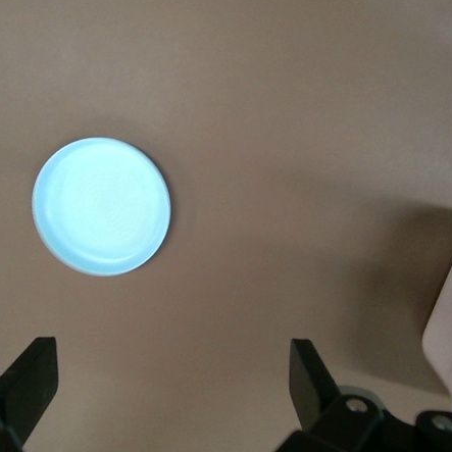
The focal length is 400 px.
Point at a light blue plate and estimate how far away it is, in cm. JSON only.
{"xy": [100, 199], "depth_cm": 53.6}
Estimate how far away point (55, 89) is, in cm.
51.6
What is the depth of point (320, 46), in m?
0.480
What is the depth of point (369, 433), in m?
0.095
